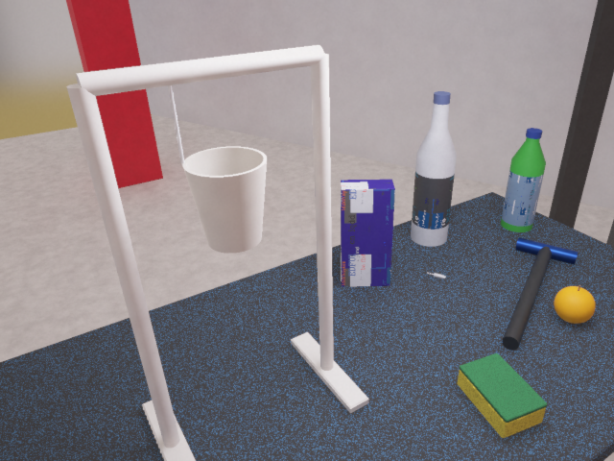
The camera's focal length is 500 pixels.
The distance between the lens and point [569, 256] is 91 centimetres.
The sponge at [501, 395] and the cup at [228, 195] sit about 43 centimetres from each other.
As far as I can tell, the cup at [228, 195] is 46 centimetres from the camera.
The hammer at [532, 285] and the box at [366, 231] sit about 30 centimetres from each other.
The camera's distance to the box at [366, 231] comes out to 84 centimetres.
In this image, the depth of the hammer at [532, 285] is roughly 83 centimetres.
